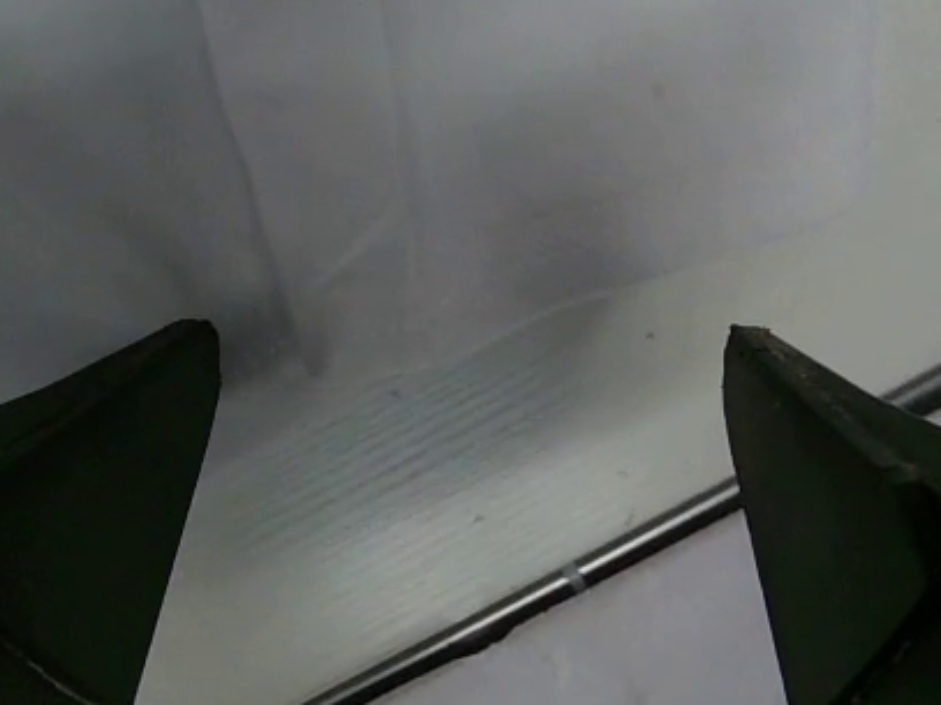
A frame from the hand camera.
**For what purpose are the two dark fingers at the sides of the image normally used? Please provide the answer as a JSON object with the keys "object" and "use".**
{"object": "gripper fingers", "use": "grasping and holding objects"}

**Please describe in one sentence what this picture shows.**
The picture shows two dark gripper fingers above a pale surface partly covered by a thin, translucent whitish sheet, with a shiny metallic strip running diagonally below it.

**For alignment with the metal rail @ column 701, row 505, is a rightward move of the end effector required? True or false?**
true

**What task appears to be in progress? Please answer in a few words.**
Possibly handling a thin, whitish sheet.

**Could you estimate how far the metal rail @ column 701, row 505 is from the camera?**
around 0.246 m

